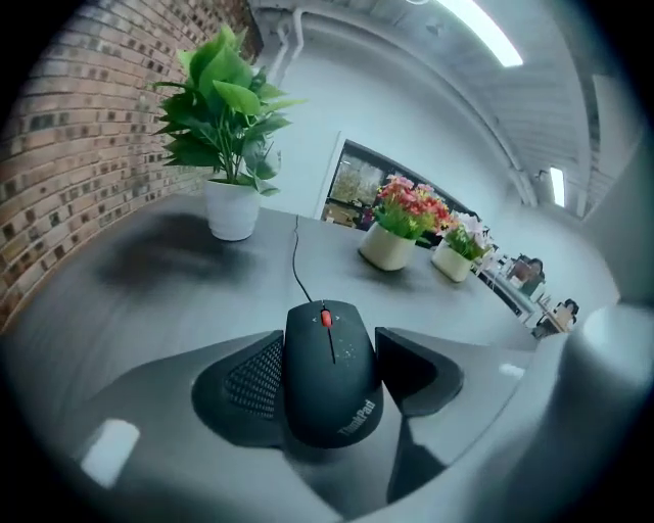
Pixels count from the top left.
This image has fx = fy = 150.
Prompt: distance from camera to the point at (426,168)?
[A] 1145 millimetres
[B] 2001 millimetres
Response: [B]

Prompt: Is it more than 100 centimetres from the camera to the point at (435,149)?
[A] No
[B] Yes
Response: [B]

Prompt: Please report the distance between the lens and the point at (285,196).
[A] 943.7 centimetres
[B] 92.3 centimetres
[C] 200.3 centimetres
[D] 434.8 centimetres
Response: [C]

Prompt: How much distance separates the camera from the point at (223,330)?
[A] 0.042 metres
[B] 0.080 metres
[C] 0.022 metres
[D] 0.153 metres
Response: [D]

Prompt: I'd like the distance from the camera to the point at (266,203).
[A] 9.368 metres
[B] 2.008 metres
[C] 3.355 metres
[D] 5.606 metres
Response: [B]

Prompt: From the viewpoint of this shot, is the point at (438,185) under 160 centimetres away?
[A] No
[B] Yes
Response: [A]

